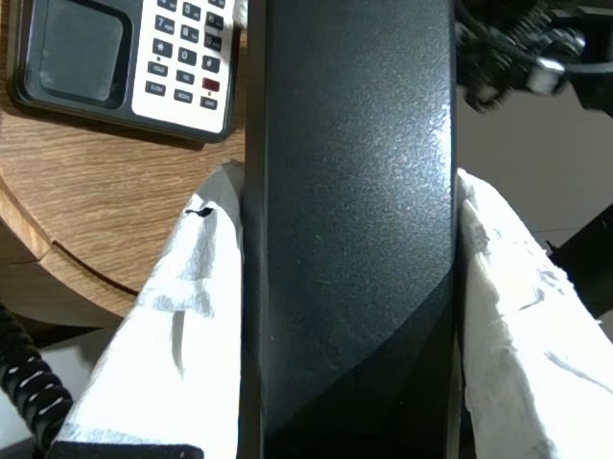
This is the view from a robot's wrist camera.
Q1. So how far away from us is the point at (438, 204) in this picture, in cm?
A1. 9.6

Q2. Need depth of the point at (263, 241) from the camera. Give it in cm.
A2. 9.4

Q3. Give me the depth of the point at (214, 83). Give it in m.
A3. 0.430

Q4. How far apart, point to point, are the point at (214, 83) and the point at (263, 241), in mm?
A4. 356

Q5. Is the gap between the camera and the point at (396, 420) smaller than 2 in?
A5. Nope

